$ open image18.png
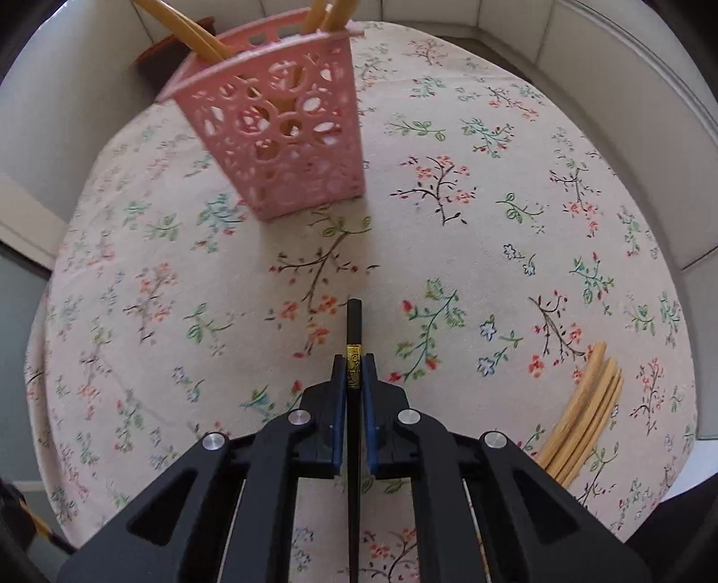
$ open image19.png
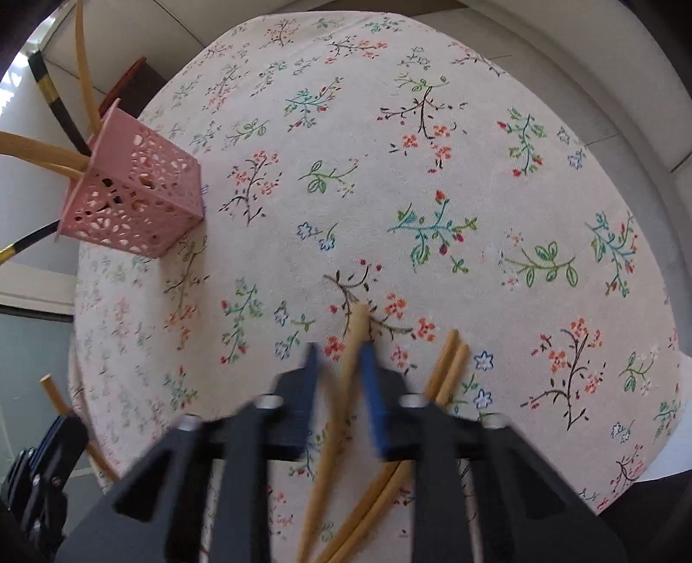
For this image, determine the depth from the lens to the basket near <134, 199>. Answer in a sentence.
The photo places the basket near <134, 199> at a depth of 12.1 centimeters.
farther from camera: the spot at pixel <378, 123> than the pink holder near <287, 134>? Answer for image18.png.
yes
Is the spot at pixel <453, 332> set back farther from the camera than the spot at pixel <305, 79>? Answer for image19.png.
no
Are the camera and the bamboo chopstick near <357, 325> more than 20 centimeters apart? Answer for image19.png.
no
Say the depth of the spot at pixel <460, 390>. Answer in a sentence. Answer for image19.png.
From where the picture was taken, the spot at pixel <460, 390> is about 10.7 centimeters away.
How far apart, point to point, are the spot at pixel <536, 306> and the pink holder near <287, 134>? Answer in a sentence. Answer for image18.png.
As the crow flies, the spot at pixel <536, 306> to the pink holder near <287, 134> is 14.9 centimeters.
